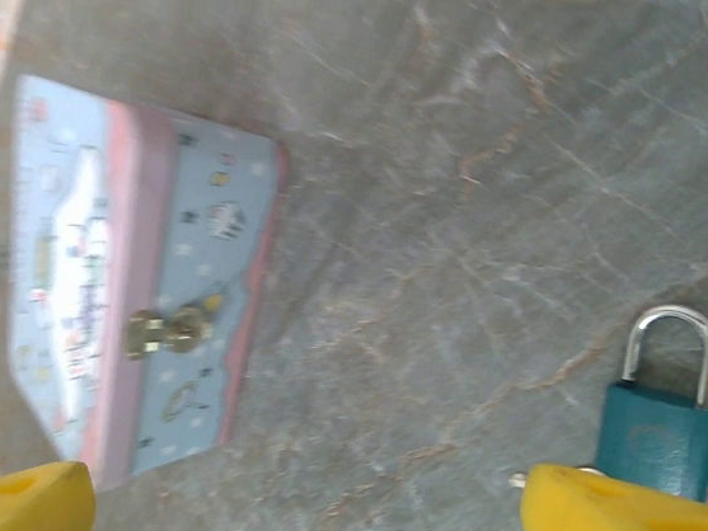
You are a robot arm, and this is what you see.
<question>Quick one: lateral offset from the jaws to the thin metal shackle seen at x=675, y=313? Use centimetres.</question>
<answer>right by 9.6</answer>
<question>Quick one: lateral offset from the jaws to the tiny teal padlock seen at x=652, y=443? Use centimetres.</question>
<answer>right by 8.7</answer>
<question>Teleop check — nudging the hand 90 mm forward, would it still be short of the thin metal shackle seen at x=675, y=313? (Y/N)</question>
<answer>N</answer>
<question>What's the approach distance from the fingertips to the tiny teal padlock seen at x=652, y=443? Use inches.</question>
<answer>1.1</answer>
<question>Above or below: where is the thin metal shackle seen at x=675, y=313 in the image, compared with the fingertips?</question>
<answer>above</answer>
